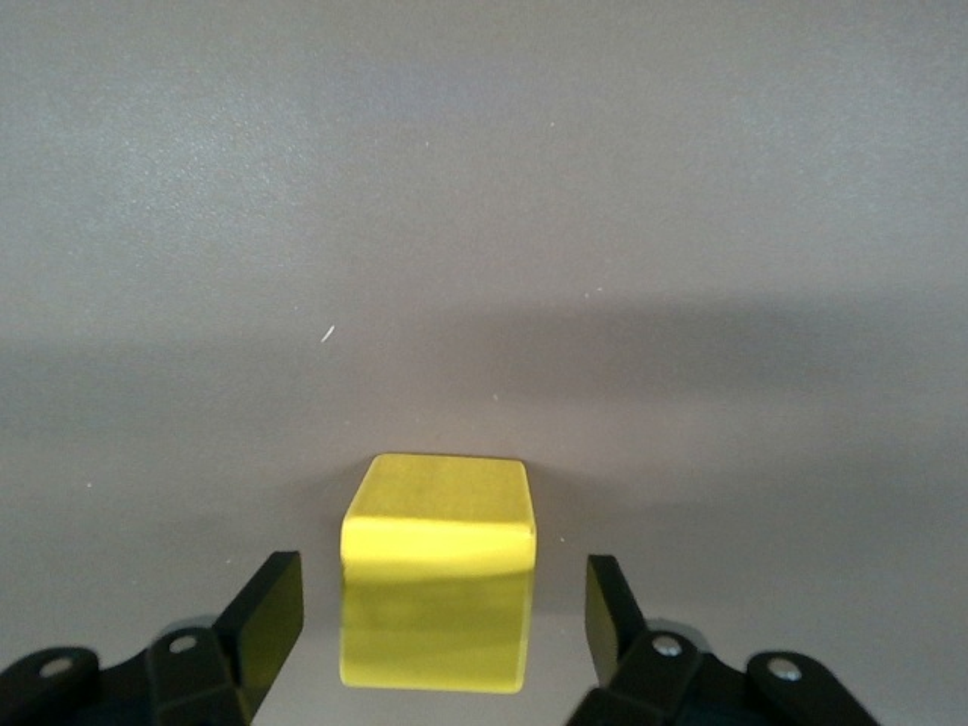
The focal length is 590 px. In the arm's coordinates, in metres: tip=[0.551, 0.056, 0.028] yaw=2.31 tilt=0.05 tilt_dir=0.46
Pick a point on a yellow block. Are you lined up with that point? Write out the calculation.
Yellow block: pixel (439, 528)
Spot straight below the gripper: (449, 578)
Error right in the image ≈ -0.002 m
Error up in the image ≈ 0.019 m
Image right, in the arm's axes = (cos(yaw), sin(yaw)) = (cos(2.31), sin(2.31)) = (-0.674, 0.739)
Image up, in the arm's axes = (-sin(yaw), cos(yaw)) = (-0.739, -0.674)
Move = error right × image right + error up × image up = -0.002 × (-0.674, 0.739) + 0.019 × (-0.739, -0.674) = (-0.013, -0.014) m
New position = tip + move = (0.551, 0.056) + (-0.013, -0.014) = (0.538, 0.042) m
Length of the move = √((-0.013)² + (-0.014)²) = 0.019 m
Lined up (within 0.02 m)? 0.019 < 0.02, so yes
